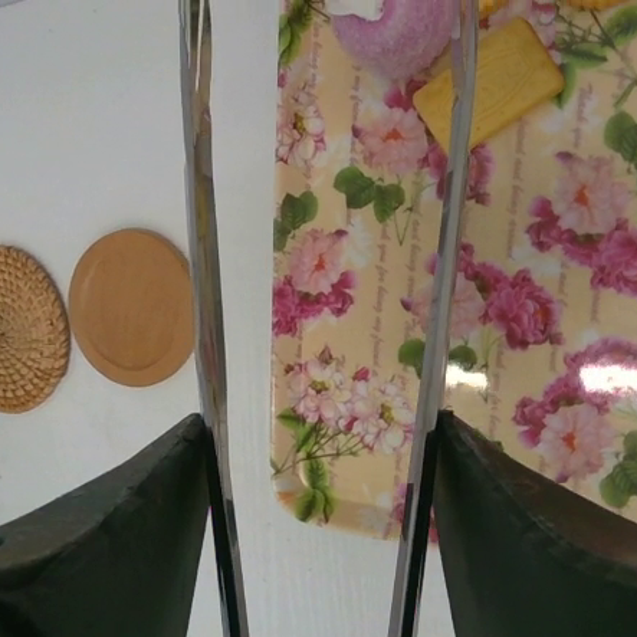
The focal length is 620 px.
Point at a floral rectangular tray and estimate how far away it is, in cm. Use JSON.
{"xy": [580, 288], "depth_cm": 26.9}
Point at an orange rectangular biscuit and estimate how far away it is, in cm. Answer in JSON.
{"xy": [499, 81], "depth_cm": 26.2}
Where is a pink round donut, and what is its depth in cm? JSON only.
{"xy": [390, 32], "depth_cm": 25.2}
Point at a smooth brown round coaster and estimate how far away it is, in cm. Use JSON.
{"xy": [131, 306], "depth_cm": 35.7}
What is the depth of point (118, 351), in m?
0.364
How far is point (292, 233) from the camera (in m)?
0.311
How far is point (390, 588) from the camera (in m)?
0.323
